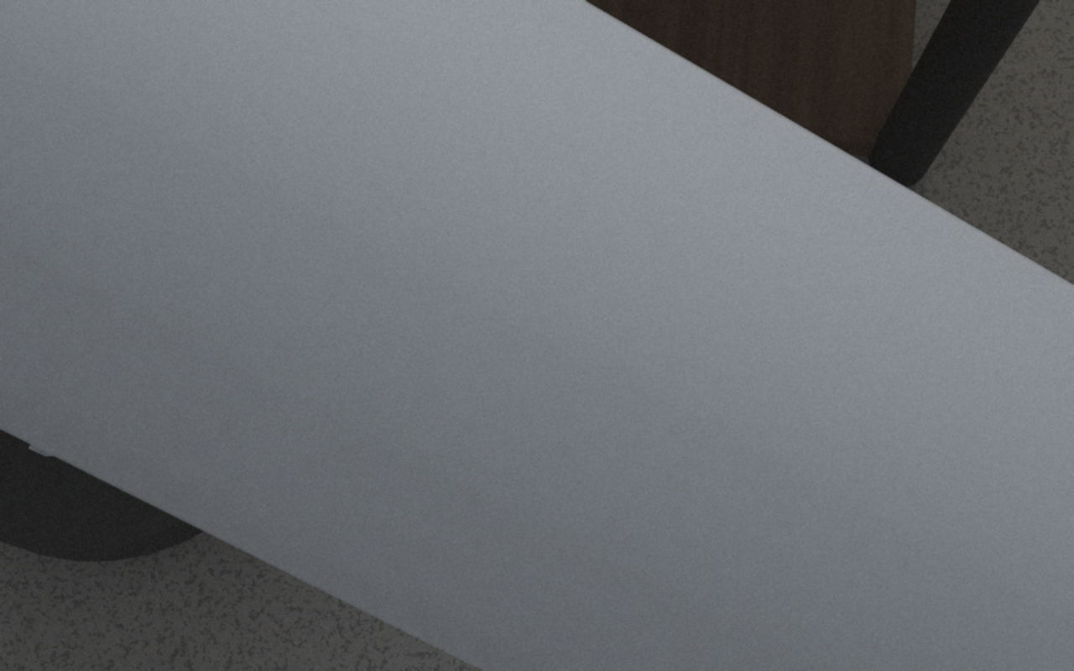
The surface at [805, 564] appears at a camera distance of 15.6 cm.
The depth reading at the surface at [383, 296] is 14.8 cm.
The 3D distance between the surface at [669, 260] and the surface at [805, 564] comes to 3.5 cm.
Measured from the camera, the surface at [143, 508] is 44.7 cm away.
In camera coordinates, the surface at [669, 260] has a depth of 15.4 cm.
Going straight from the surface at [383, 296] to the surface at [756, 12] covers 39.0 cm.
